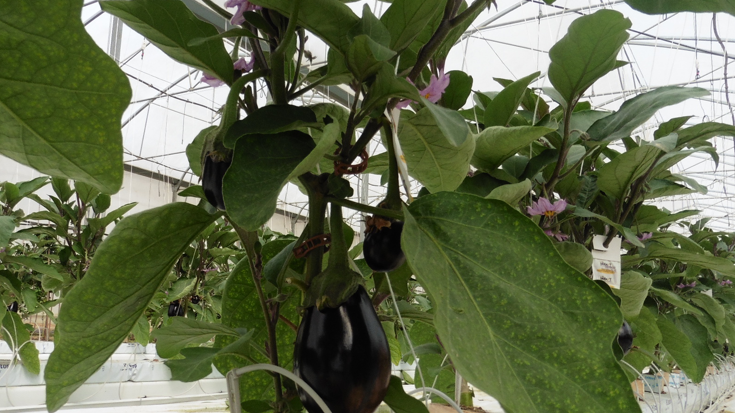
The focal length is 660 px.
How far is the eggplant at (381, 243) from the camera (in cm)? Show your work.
Opposite edges: (384, 216), (384, 272)
Actual size ≈ 5.8 cm
Apparent size = 272 - 216 = 56 px
Distance from the camera = focal length · actual size / apparent size = 660 · 5.8 / 56 = 68.4 cm
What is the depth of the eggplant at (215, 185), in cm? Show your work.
Opposite edges: (223, 160), (217, 208)
Actual size ≈ 4.5 cm
Apparent size = √((223 - 217)² + (208 - 160)²) = 48 px
Distance from the camera = focal length · actual size / apparent size = 660 · 4.5 / 48 = 61.9 cm
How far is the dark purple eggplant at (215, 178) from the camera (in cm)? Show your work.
Opposite edges: (223, 160), (216, 208)
Actual size ≈ 4.5 cm
Apparent size = √((223 - 216)² + (208 - 160)²) = 49 px
Distance from the camera = focal length · actual size / apparent size = 660 · 4.5 / 49 = 60.6 cm
